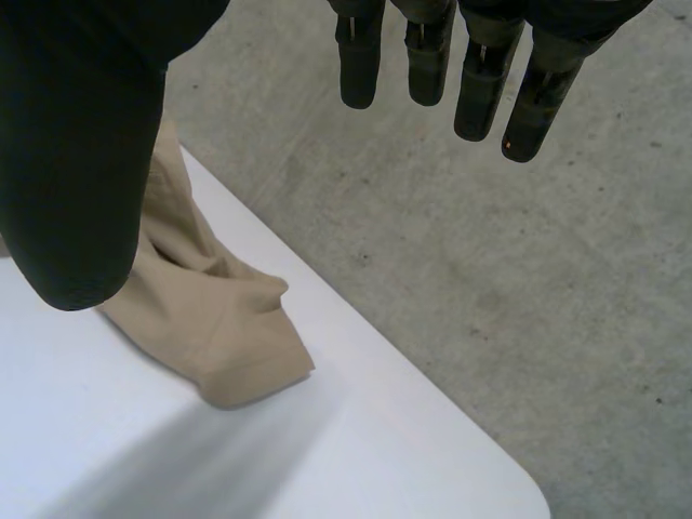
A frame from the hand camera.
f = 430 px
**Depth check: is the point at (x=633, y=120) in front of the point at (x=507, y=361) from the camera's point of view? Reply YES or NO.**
YES

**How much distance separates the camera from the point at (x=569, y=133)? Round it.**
55 centimetres

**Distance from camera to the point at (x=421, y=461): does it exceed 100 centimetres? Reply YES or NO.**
NO

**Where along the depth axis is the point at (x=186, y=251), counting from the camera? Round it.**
41 centimetres

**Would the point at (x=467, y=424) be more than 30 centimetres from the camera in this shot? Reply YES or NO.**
YES

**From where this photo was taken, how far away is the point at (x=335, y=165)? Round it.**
67 centimetres

